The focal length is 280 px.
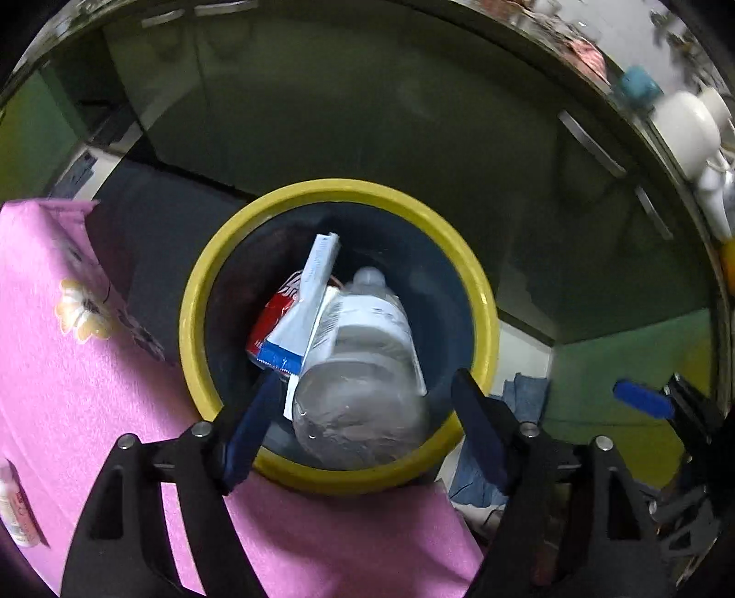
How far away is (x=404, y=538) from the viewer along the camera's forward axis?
0.501 feet

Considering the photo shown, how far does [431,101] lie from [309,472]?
1.513ft

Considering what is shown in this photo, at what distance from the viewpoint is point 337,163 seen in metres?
0.549

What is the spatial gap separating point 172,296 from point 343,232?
77.2cm

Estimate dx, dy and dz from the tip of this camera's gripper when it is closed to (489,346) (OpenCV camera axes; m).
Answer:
(0.093, -0.001, 0.066)

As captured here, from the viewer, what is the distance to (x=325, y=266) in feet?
0.780

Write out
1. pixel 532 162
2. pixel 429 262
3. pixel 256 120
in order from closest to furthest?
1. pixel 429 262
2. pixel 532 162
3. pixel 256 120

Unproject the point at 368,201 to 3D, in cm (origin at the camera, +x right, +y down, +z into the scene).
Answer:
(0.3, -8.1, 21.8)

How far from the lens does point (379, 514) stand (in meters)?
0.179

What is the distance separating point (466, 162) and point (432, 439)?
0.428 m

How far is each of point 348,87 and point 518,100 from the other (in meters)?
0.260

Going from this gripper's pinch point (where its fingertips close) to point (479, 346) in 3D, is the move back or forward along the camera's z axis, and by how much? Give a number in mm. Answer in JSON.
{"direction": "forward", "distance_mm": 73}

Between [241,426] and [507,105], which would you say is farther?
[507,105]

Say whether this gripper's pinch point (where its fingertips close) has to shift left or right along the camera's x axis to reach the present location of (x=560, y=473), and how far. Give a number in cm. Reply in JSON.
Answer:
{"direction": "right", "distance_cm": 5.8}

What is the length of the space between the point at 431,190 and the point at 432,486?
1.647 feet

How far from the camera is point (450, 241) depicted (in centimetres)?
21.4

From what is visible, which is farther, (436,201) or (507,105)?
(436,201)

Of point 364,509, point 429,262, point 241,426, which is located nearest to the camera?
point 241,426

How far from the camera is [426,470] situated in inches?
6.58

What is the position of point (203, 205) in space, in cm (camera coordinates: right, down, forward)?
(-57.3, -34.2, 84.2)

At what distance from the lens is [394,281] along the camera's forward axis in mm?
290

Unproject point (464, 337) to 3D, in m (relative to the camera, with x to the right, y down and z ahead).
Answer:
(0.082, 0.029, 0.223)

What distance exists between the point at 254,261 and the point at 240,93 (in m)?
0.465

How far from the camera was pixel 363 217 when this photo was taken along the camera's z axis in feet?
0.776

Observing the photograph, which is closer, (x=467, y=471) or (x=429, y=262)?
(x=429, y=262)

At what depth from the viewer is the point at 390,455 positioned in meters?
0.174

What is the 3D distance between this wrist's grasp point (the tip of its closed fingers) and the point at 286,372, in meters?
0.119
